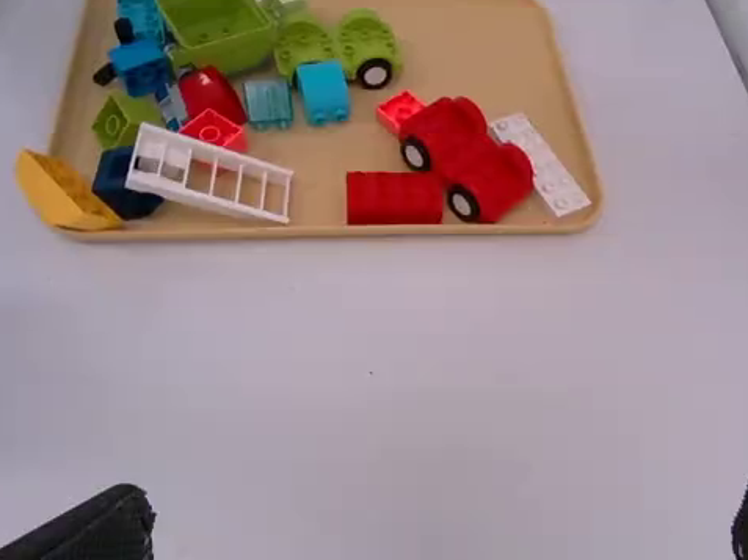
The real width of the yellow block is roughly 3.4 centimetres.
The yellow block appears at a camera distance of 35.5 centimetres.
Measured along its longest side, the yellow block is about 6.3 centimetres.
